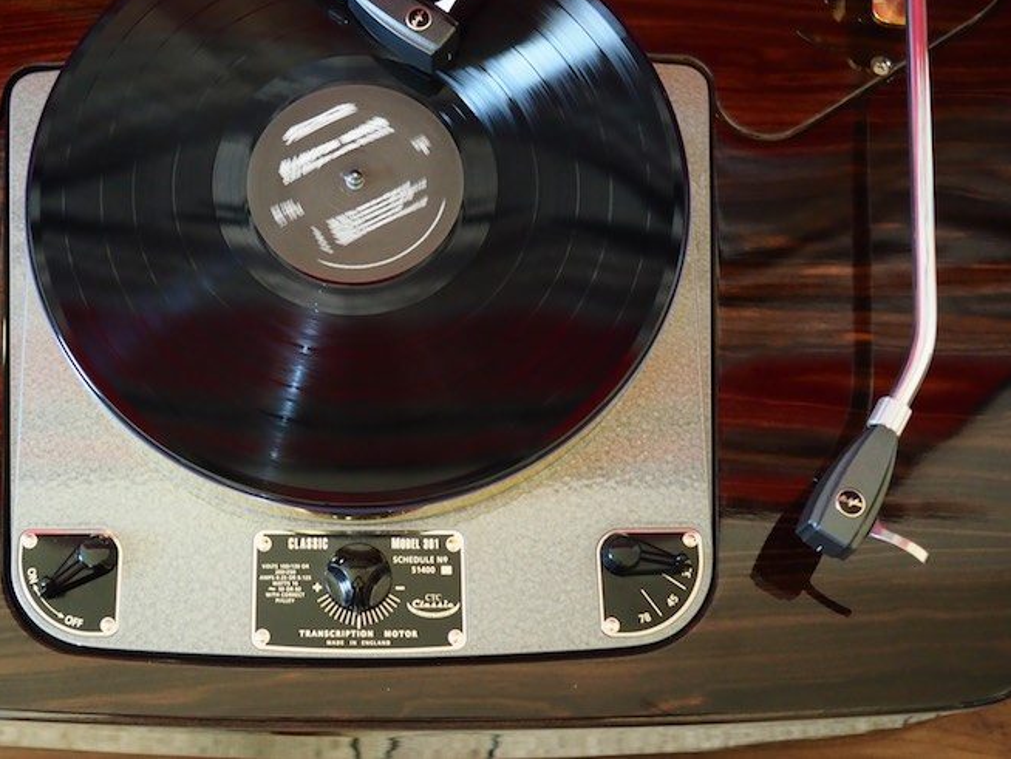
Measured side to side, is the control panel plate located at column 493, row 521 larger than 22 cm? (Y/N)
Answer:
Y
Let me know the length of the metal nameplate located at column 374, row 626.
Answer:
9.5 cm
In the actual world, the metal nameplate located at column 374, row 626 is how far from the vinyl record located at column 356, row 220?
Answer:
19.2 cm
